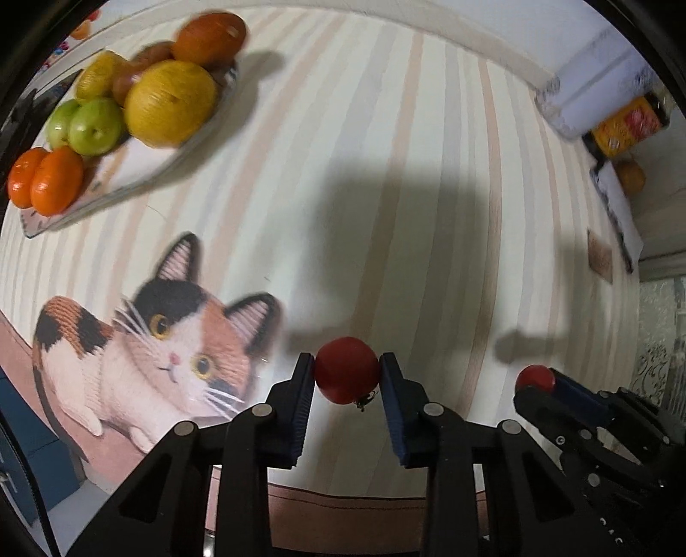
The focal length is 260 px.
Question: The white plate at [142, 165] is less than 60 millimeters from camera, true?
Answer: No

Question: Compute the depth of the small red tomato at [346, 369] in camera coordinates. Give it in mm.
Answer: 112

Question: What's the range from the camera to the surface at [242, 439], in mm?
Answer: 64

Question: Relative to the camera, is the printed cat at [159, 339] nearer than the surface at [305, 148]?
Answer: Yes

